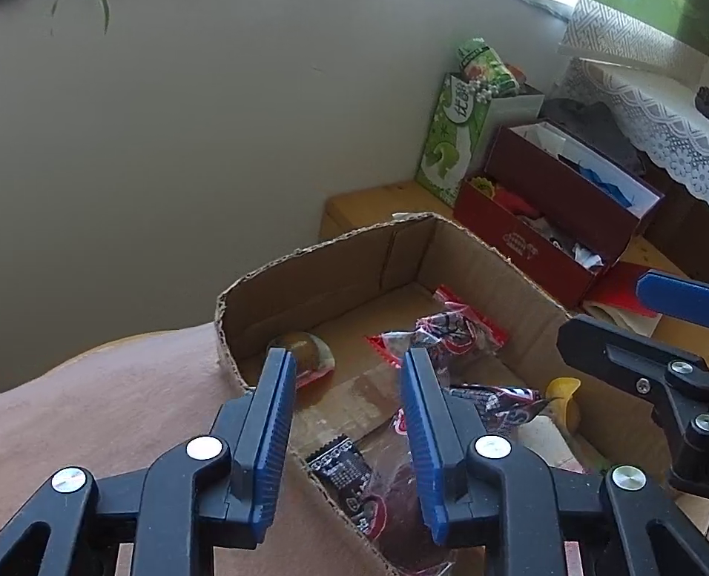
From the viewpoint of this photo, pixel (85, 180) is 52.4 centimeters away.
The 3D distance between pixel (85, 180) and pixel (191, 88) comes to 19.0 centimeters.
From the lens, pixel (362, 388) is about 26.4 centimeters away.
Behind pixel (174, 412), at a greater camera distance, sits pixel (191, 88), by 29.9 centimeters.
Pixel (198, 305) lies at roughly 81.4 centimeters from the camera.
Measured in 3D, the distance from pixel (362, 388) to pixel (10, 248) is 55.4 centimeters.
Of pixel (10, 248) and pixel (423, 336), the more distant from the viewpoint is pixel (10, 248).
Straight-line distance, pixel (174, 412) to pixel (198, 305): 61.1 centimeters.
